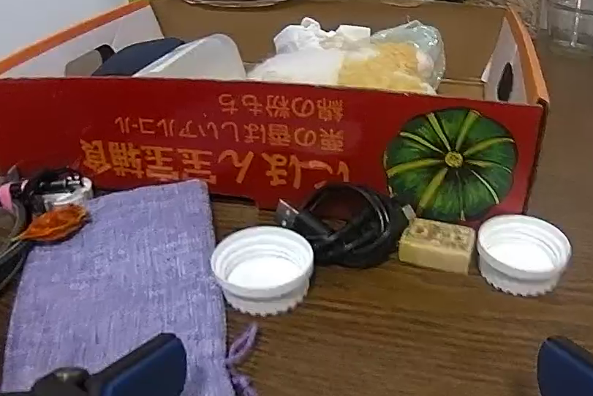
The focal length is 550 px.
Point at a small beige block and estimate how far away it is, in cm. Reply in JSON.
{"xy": [438, 244], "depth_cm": 23.8}
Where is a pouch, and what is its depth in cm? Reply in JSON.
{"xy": [115, 290], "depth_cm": 21.2}
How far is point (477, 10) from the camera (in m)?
0.415
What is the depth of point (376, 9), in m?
0.430
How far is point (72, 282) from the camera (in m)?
0.215
